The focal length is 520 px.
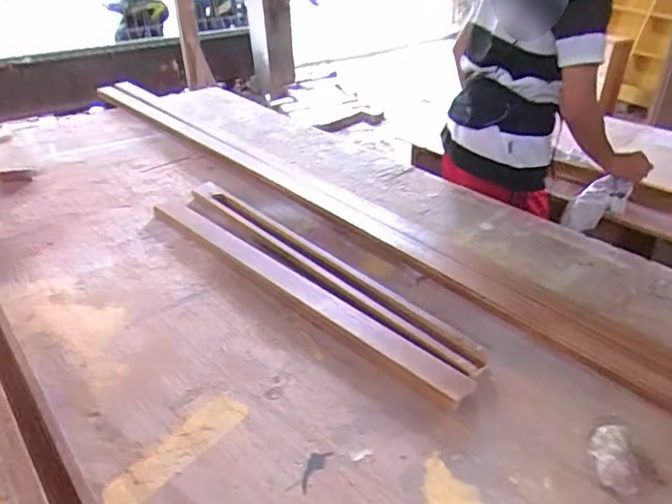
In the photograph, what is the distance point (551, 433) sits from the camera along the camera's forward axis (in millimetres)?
773

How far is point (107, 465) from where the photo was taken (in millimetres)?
740

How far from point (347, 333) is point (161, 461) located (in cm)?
36.5

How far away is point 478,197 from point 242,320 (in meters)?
0.74

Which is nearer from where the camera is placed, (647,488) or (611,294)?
(647,488)

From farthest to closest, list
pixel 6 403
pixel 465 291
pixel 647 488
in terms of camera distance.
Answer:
pixel 465 291 → pixel 6 403 → pixel 647 488

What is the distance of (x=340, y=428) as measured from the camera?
786 millimetres

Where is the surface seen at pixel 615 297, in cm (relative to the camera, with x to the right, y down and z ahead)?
(55.2, 8.9, 102.0)

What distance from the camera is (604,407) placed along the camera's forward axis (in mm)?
805

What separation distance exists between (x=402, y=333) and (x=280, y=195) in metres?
0.53

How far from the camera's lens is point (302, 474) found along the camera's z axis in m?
0.72

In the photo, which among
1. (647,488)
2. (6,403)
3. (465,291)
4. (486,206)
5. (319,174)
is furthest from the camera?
(319,174)

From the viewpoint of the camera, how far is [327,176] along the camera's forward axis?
1593 mm

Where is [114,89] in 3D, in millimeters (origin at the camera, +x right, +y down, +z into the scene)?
(-847, -619, 1972)

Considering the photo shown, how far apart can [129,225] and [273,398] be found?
0.67 metres

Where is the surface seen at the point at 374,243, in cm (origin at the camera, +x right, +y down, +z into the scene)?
(8.8, -1.9, 117.8)

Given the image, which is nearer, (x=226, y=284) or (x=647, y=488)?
(x=647, y=488)

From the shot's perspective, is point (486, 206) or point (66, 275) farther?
point (486, 206)

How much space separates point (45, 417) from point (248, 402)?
0.30 metres

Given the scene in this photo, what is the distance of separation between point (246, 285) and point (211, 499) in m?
0.47

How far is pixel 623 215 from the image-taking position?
1.55 m

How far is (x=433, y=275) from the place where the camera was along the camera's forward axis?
108.0 centimetres

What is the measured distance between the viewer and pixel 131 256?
1.17 m
